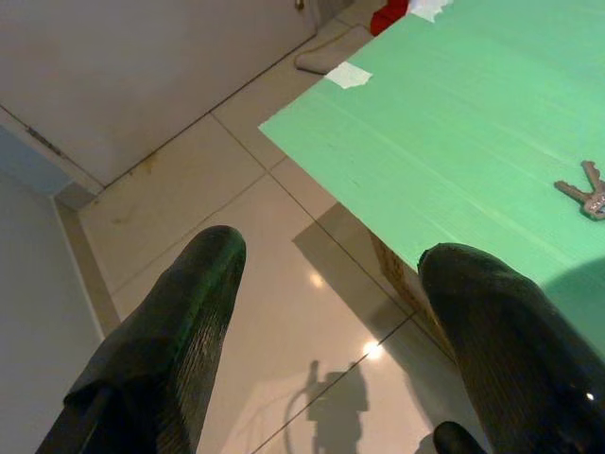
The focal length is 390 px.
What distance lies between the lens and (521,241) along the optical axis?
0.881 feet

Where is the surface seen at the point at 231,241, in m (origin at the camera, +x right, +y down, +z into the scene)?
(-0.018, 0.003, 0.094)

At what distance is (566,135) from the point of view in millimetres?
298

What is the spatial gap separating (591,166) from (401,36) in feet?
0.787

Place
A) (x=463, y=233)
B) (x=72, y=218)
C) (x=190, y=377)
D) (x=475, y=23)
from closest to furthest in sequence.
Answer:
(x=190, y=377), (x=463, y=233), (x=475, y=23), (x=72, y=218)

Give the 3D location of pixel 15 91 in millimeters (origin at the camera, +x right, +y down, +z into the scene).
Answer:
(-653, -310, 871)

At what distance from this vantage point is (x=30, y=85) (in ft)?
2.878

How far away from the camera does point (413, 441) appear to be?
2.261 ft

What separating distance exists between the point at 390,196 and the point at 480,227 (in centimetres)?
7.4

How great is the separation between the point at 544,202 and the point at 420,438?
571 mm

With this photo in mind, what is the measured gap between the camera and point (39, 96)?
2.956 feet

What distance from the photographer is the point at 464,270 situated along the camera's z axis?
84 millimetres

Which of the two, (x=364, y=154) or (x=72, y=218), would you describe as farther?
(x=72, y=218)

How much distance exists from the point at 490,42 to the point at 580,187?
183 mm

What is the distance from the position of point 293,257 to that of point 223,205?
0.245 meters

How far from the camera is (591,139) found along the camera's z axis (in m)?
0.291

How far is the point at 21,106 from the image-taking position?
0.895 meters

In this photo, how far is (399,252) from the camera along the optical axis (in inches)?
11.55

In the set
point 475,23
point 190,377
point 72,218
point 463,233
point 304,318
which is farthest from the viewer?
point 72,218

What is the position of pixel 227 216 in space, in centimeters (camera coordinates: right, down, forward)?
(-19.3, -2.8, 97.9)

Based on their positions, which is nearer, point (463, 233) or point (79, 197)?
point (463, 233)

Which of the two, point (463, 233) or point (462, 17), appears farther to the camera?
point (462, 17)

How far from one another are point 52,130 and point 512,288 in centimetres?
114.7
